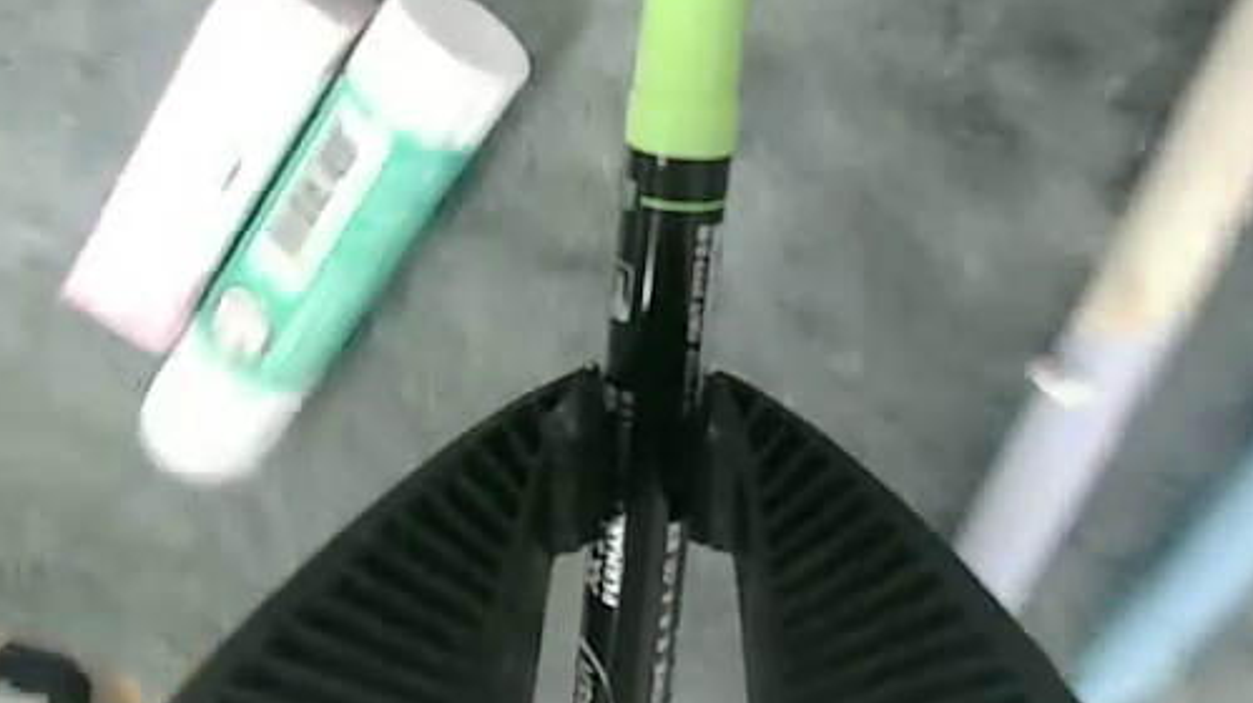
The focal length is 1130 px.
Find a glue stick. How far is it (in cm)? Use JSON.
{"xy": [433, 74], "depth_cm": 14.7}
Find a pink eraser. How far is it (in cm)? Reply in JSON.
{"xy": [282, 23], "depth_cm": 14.7}
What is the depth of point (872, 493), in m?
0.108
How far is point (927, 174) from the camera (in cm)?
16.6
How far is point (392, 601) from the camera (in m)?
0.093
